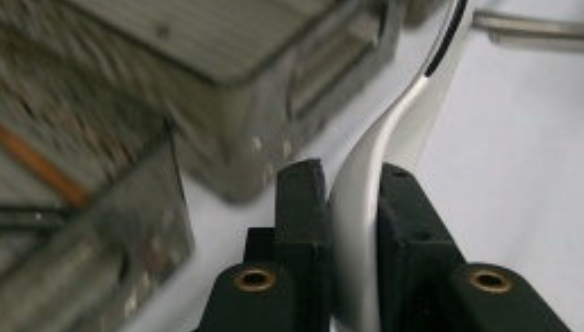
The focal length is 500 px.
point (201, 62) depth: 29.7cm.
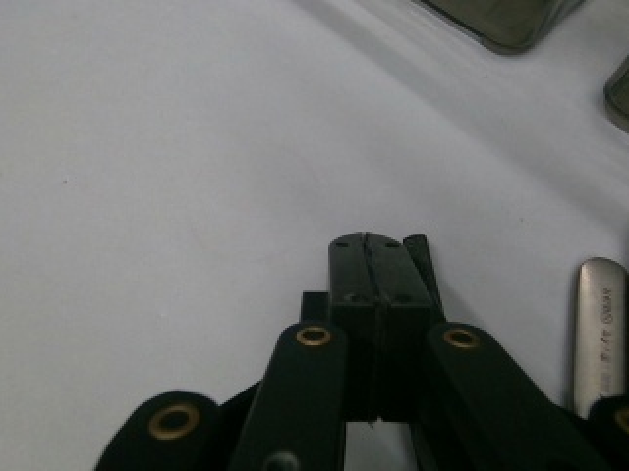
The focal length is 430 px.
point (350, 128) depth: 13.2cm.
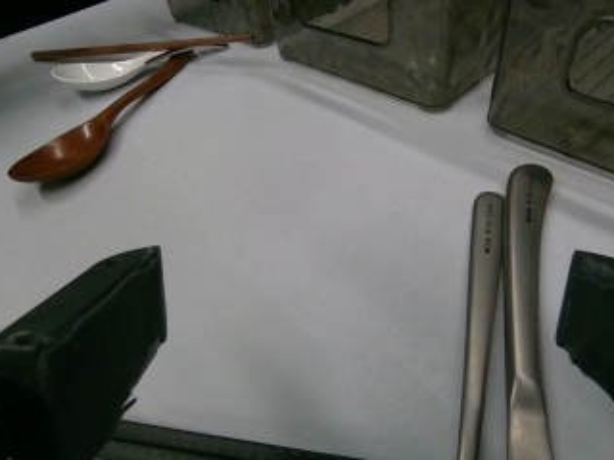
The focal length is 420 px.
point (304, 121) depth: 25.2cm.
